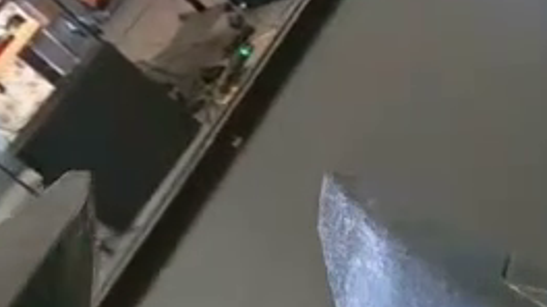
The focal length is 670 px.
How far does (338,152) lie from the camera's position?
42.4cm

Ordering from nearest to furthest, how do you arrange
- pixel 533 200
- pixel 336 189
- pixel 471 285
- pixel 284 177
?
pixel 471 285, pixel 336 189, pixel 533 200, pixel 284 177

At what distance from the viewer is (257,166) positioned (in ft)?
1.594

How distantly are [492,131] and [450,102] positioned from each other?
4.2 cm

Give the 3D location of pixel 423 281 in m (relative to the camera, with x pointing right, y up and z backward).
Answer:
(0.016, -0.014, -0.080)

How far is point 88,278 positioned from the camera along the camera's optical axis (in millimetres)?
96

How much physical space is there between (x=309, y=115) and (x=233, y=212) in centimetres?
8.6

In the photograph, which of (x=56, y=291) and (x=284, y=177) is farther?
(x=284, y=177)

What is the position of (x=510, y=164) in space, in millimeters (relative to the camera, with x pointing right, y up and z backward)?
(102, -4, -321)

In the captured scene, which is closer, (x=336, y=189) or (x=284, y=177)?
(x=336, y=189)

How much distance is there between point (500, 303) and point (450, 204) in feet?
0.877

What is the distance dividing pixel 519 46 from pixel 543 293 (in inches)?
12.72

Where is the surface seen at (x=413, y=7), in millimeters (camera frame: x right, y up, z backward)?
(94, 101, -479)

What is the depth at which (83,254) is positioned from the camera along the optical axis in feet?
0.304

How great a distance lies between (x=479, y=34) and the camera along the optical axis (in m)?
0.407

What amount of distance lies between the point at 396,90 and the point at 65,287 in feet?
1.184

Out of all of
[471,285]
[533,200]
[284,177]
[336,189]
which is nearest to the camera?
[471,285]

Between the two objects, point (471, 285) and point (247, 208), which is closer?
point (471, 285)

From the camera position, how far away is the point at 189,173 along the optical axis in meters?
0.539

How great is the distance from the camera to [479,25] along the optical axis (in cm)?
41.2

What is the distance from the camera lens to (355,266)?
97 mm

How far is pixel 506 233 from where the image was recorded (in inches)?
11.79

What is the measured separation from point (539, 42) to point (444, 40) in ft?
0.232
